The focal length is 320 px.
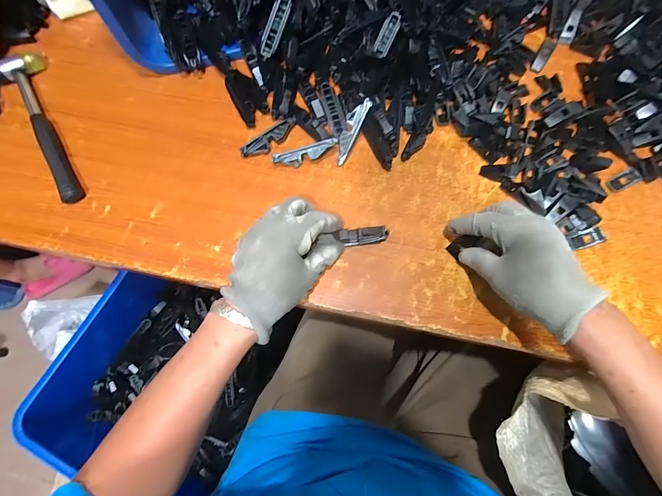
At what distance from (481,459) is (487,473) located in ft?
0.046

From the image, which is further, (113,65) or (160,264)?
(113,65)

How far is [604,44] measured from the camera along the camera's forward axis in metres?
0.449

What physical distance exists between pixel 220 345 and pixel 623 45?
1.991 ft

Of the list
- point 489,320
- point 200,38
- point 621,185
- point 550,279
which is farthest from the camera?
point 200,38

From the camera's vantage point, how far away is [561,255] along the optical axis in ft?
0.892

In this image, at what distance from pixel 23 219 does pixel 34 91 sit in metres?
0.188

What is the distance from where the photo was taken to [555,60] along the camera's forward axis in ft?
1.472

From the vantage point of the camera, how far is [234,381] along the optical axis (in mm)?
701

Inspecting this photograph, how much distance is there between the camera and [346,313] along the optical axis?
0.346m

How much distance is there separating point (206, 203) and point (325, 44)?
0.273 metres

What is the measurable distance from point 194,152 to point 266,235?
18.7 centimetres

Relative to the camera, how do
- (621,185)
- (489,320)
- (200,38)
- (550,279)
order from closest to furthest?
(550,279) < (489,320) < (621,185) < (200,38)

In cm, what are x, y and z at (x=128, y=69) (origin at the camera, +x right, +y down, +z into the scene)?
(-28.5, -25.1, 45.0)

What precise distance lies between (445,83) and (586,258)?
263 millimetres

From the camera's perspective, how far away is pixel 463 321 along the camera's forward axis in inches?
13.42

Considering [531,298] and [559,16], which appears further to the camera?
[559,16]

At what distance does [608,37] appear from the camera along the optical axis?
44.7 centimetres

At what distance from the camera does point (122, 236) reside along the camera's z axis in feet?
1.228

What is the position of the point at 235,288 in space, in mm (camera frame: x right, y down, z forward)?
(-89, 38, 301)

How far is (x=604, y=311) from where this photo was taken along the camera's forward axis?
251mm

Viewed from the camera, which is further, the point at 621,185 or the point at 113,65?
the point at 113,65

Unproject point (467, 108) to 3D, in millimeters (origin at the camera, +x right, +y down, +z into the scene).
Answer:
(175, -180, 412)
